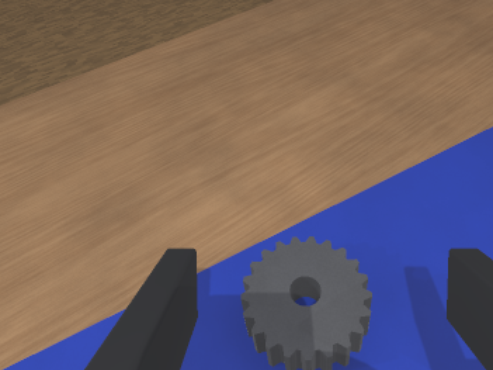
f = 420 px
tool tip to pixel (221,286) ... 0.07 m
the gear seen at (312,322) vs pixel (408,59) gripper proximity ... the gear seen at (312,322)
